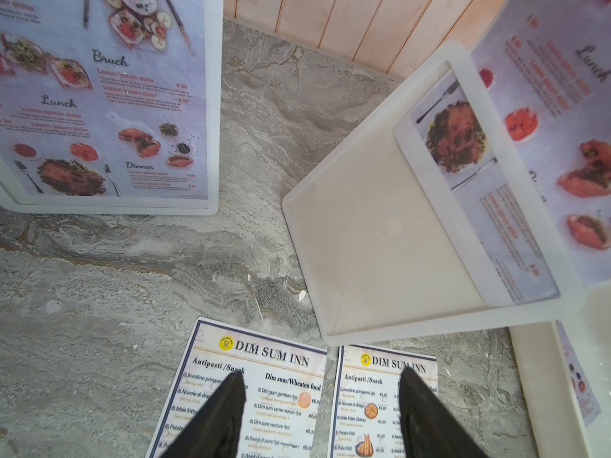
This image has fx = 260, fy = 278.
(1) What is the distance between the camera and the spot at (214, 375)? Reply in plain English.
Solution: The spot at (214, 375) sits about 0.240 m away.
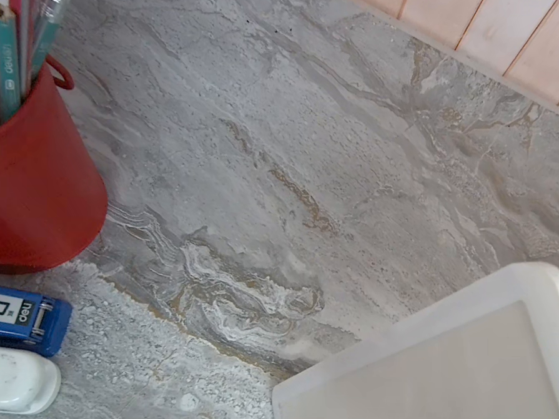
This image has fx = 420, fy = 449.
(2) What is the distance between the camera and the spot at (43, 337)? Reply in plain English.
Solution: The spot at (43, 337) sits about 0.274 m away.
